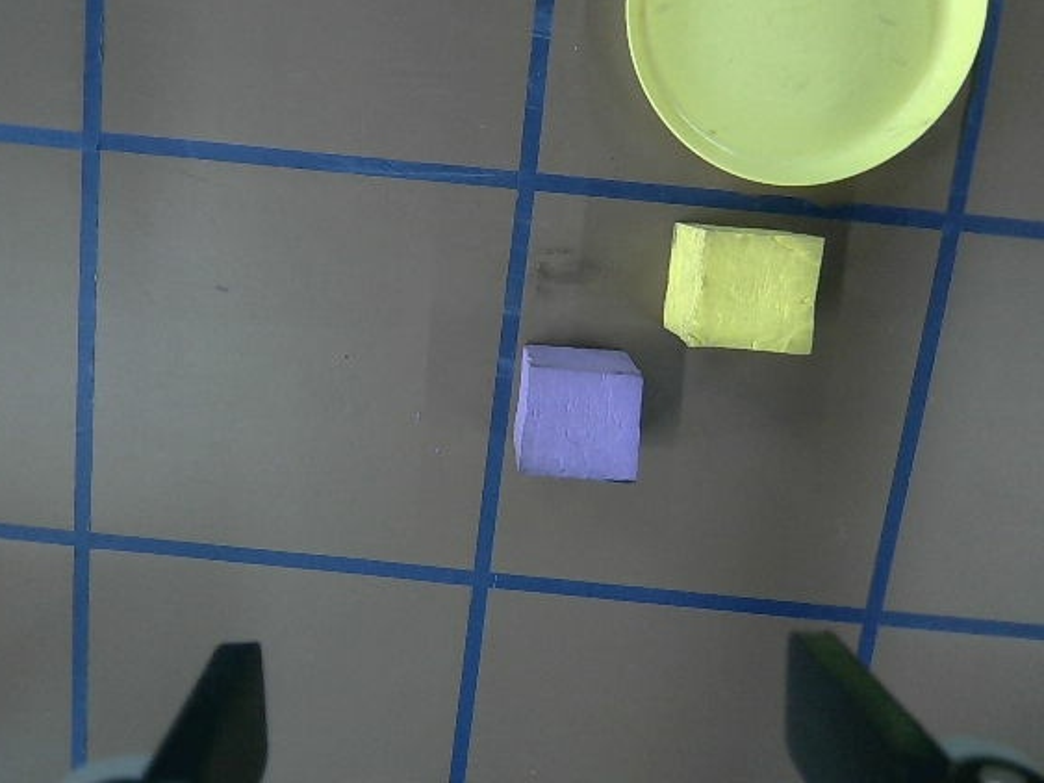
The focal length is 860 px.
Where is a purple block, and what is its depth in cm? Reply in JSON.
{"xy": [579, 414], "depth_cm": 43.7}
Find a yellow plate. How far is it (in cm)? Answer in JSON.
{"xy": [809, 32], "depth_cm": 45.4}
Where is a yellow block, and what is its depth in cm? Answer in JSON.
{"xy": [744, 288], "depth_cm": 42.4}
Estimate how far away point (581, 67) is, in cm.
46.2
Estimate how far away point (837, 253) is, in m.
0.478
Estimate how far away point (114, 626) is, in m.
0.533
